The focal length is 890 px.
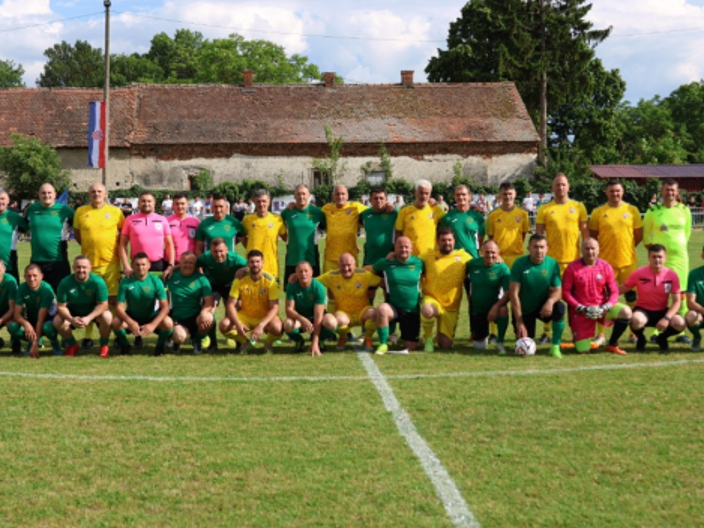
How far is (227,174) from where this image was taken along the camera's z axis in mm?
40104

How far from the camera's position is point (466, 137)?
133 ft

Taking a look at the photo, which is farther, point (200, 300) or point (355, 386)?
point (200, 300)

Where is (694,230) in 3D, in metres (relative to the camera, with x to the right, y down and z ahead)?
(12.90, -1.28, 34.38)

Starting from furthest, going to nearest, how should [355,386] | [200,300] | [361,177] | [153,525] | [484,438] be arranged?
[361,177], [200,300], [355,386], [484,438], [153,525]

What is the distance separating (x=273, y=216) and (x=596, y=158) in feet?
158

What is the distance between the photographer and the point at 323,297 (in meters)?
9.15

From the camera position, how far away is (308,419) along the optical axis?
634 cm

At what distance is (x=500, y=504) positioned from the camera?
15.1ft

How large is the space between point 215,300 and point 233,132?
31833 millimetres

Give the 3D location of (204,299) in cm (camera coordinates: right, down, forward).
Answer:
(-152, 36, 917)

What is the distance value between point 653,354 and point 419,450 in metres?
4.31

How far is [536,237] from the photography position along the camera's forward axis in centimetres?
917

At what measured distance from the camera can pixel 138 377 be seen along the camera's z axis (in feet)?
25.9

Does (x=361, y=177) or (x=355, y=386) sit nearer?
(x=355, y=386)

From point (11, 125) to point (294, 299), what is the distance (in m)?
34.6

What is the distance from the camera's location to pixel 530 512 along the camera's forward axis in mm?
4518

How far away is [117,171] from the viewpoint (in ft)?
130

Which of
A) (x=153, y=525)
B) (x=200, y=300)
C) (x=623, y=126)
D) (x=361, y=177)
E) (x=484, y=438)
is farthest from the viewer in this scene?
(x=623, y=126)

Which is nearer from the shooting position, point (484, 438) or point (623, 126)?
point (484, 438)

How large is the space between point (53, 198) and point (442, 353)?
14.6 ft

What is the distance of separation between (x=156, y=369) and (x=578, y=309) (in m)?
4.21

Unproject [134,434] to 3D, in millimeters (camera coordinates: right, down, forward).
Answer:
(-1464, 1146, 5969)
